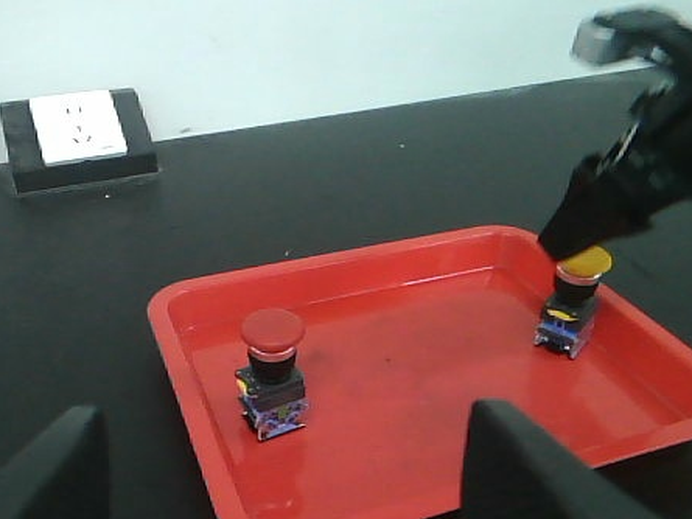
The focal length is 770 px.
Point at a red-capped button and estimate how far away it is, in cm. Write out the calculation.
Position in the image: (271, 331)
Edges: (241, 330), (304, 330)
Span in pixels = 304 − 241 = 63 px
Physical span ≈ 3.7 cm
Distance from the camera = focal length × physical span / span in pixels = 770 × 3.7 / 63 = 45.2 cm
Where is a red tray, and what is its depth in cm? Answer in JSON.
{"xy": [420, 323], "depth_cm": 59.3}
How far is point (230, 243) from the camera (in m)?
0.711
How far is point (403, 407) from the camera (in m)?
0.509
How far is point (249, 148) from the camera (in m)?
0.906
